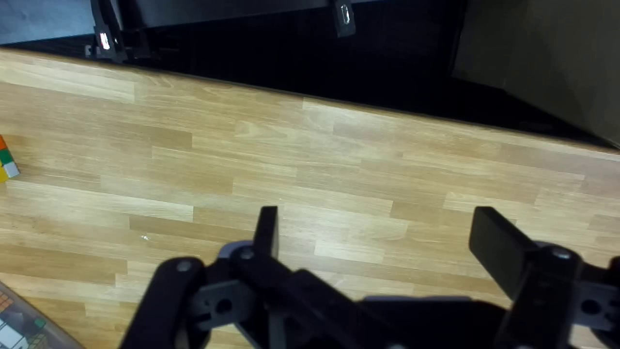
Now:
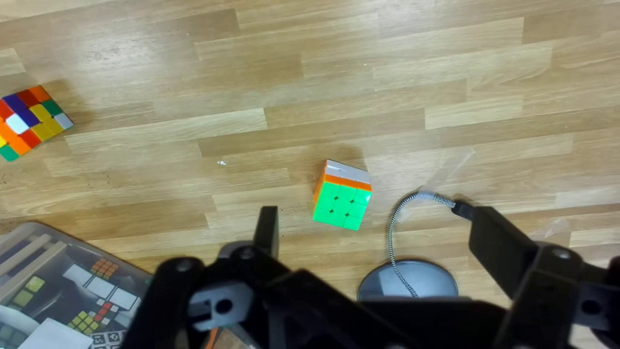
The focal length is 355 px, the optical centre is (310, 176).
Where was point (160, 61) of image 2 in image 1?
[118, 149]
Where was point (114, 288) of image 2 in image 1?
[3, 323]
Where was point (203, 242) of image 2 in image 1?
[106, 297]
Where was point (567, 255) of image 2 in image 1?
on the gripper
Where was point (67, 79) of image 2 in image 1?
[28, 137]
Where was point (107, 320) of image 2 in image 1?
out of view
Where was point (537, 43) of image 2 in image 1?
[401, 220]
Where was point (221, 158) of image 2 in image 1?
[145, 233]
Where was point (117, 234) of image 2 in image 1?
[23, 271]
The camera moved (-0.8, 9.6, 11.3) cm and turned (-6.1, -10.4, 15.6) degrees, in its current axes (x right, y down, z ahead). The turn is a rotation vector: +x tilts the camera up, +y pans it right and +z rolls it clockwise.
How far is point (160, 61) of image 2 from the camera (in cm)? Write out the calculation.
Same point in image 1: (118, 149)
Lens distortion: small
With the camera's turn undone = (118, 149) rotated by (6.1, 10.4, -15.6) degrees = (188, 155)
Shift in y = 155 − 61 = 94 px
Pixels from centre = 155 − 176 = -21 px
Depth = (focal length × move down − pixels from centre × move ahead) / shift = (355 × 9.6 − (-21) × 11.3) / 94 = (3408 − (-237.3)) / 94 = 3645.3 / 94 = 38.8 cm
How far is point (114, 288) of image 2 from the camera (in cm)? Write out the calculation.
Same point in image 1: (3, 323)
Lens distortion: small
With the camera's turn undone = (3, 323) rotated by (6.1, 10.4, -15.6) degrees = (147, 324)
Shift in y = 324 − 288 = 36 px
Pixels from centre = 324 − 176 = 148 px
Depth = (focal length × move down − pixels from centre × move ahead) / shift = (355 × 9.6 − 148 × 11.3) / 36 = (3408 − 1672.4) / 36 = 1735.6 / 36 = 48.2 cm
